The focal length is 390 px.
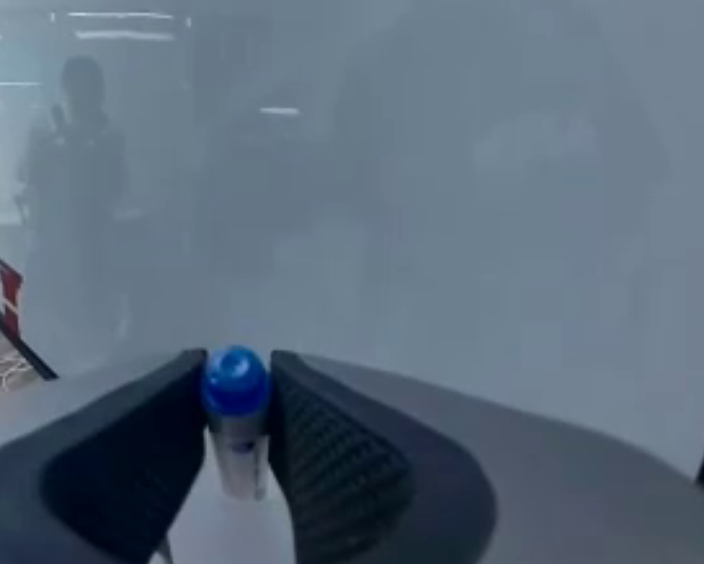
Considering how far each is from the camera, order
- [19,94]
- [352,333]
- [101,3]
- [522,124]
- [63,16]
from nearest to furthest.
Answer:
1. [522,124]
2. [352,333]
3. [101,3]
4. [63,16]
5. [19,94]

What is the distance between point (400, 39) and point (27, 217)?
444mm

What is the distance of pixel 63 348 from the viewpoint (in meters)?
0.339

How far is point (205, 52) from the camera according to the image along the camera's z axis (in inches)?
6.98

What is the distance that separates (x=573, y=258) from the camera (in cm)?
13.2

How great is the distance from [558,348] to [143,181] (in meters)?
0.241

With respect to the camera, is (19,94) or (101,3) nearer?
(101,3)

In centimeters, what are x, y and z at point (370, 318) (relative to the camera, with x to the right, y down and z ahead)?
(0.8, 1.5, 17.1)

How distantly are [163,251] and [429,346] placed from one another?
0.166 m

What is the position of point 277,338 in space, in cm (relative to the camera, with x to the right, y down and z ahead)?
(-3.6, 2.9, 19.8)

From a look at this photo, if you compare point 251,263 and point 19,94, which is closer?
point 251,263

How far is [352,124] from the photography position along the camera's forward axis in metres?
0.153

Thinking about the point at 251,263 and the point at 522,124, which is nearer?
the point at 522,124

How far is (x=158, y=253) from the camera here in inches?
9.10

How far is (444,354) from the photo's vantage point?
160 millimetres

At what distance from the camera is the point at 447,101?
0.442 ft

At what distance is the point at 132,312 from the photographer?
25.9 cm

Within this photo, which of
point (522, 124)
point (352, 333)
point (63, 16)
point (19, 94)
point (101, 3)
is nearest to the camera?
point (522, 124)

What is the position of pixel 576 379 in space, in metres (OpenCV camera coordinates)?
(0.079, 0.037, 0.141)

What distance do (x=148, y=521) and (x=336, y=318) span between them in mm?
113

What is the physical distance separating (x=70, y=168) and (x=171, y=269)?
0.165m

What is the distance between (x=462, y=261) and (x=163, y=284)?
18.1 centimetres

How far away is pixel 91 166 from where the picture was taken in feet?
0.834
